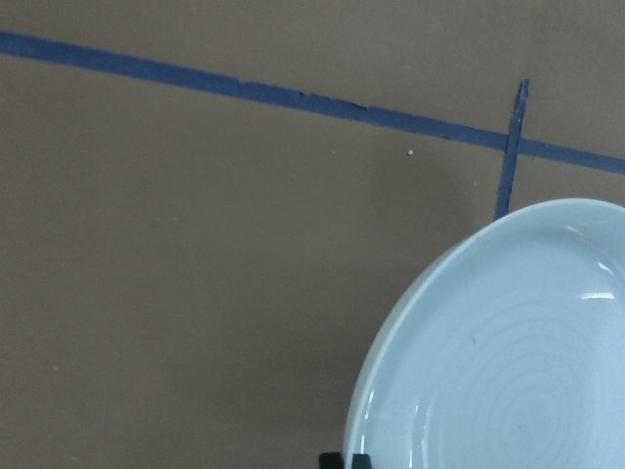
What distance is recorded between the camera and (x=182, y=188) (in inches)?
8.57

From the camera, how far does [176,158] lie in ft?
0.709

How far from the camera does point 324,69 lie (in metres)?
0.234

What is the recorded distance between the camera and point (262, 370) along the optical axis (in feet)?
0.771

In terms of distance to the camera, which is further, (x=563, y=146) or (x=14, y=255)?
(x=563, y=146)

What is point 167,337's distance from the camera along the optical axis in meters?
0.219

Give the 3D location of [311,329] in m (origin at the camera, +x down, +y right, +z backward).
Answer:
(0.045, -0.001, -0.241)

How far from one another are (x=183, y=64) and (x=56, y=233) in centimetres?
9.5

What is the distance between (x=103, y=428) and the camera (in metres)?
0.215

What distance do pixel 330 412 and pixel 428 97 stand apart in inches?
7.09

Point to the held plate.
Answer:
(507,362)

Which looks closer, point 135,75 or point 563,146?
point 135,75

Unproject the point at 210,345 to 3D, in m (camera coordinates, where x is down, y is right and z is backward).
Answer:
(0.050, -0.050, -0.226)

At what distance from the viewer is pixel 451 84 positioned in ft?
0.842

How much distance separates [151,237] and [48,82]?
0.079m

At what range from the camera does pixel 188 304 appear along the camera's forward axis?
0.221 meters

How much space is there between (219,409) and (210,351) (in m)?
0.031
